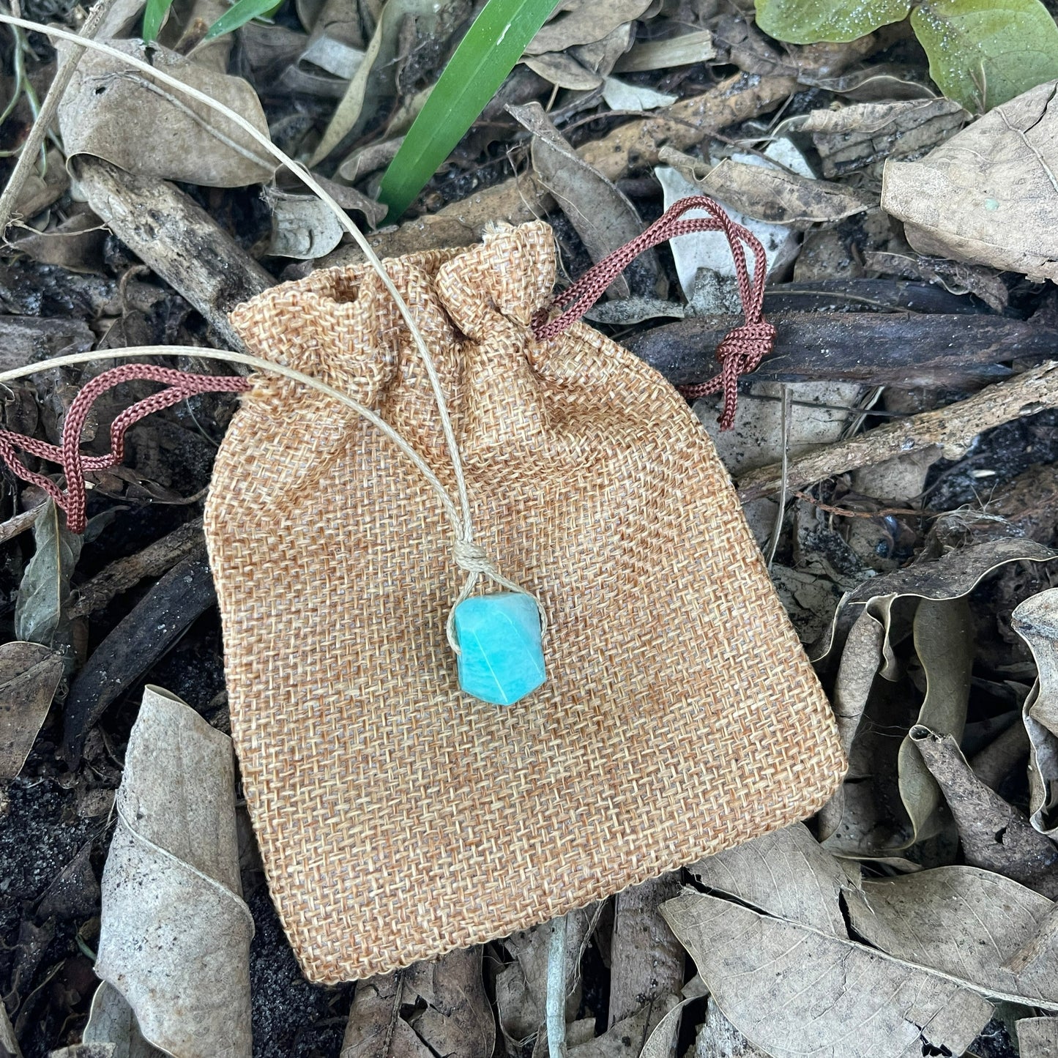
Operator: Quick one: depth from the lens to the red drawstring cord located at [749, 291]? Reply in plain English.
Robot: Approximately 8 inches.
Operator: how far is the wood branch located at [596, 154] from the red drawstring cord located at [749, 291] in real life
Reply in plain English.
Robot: About 2 inches.
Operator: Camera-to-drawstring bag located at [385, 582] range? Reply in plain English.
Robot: 8 inches.
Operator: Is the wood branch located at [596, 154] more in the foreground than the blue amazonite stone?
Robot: No.
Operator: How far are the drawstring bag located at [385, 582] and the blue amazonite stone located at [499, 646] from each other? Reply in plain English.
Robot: I'd say 1 inch.
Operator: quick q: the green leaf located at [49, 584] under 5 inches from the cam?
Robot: No.
